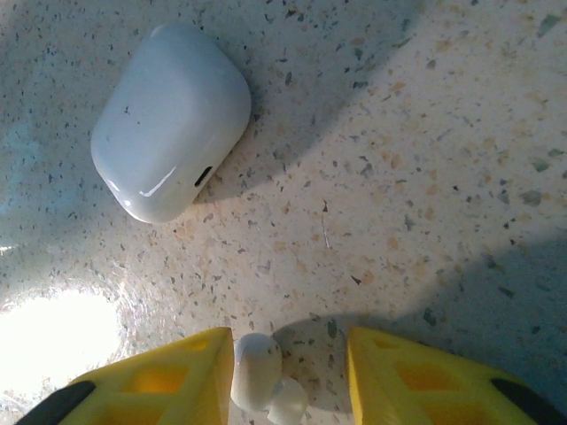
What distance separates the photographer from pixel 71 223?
161mm

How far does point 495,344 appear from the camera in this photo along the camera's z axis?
0.254 ft

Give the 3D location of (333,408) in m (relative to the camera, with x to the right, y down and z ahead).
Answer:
(0.014, 0.055, 0.098)

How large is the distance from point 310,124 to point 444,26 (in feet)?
0.130

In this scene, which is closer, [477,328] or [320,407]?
[477,328]

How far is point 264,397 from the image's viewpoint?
0.096m

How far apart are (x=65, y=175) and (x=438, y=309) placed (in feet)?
0.548

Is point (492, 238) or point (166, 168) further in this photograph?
point (166, 168)

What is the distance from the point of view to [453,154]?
8.1 cm

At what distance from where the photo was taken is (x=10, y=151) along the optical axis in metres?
0.190

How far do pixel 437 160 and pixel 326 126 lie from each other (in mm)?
31

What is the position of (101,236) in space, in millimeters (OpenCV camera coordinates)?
(-80, 9, 150)

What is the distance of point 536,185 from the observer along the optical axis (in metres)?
0.073

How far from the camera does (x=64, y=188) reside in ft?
0.536

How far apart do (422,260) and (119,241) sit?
4.67 inches

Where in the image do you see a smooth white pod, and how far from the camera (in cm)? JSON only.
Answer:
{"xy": [170, 119], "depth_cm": 9.6}

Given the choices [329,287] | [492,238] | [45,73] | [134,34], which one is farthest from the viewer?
[45,73]

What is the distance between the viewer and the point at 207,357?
73mm
